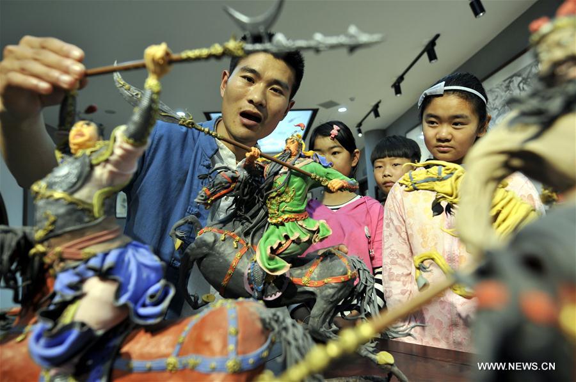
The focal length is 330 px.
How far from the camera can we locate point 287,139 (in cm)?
127

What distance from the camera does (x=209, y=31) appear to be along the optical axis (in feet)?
10.5

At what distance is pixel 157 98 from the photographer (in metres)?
0.56

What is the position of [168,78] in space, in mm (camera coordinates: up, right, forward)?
(1292, -1369, 3797)

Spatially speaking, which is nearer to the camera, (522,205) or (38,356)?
(38,356)

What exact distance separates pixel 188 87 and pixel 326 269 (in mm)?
3596

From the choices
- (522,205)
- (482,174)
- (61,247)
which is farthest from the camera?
(522,205)

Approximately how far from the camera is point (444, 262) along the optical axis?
945mm

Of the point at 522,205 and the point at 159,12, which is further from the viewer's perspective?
the point at 159,12

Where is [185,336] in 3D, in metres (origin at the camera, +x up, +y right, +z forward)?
(-0.24, -0.17, 0.55)

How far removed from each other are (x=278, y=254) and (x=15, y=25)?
3468mm

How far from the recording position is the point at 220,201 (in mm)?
1342

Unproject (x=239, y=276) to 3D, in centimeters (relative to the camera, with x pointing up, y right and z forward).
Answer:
(-28, -16, 110)

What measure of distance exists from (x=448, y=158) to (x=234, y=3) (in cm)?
251

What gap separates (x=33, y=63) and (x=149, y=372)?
0.61 metres

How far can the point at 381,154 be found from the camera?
2.32 m

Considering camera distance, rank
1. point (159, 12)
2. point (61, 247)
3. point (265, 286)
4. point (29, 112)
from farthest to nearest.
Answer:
point (159, 12), point (265, 286), point (29, 112), point (61, 247)

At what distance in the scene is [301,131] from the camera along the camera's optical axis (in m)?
1.45

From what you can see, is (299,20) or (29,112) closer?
(29,112)

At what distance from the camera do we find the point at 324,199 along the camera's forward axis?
2.19 meters

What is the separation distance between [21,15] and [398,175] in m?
3.39

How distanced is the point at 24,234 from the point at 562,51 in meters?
0.89

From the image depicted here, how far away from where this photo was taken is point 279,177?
117cm
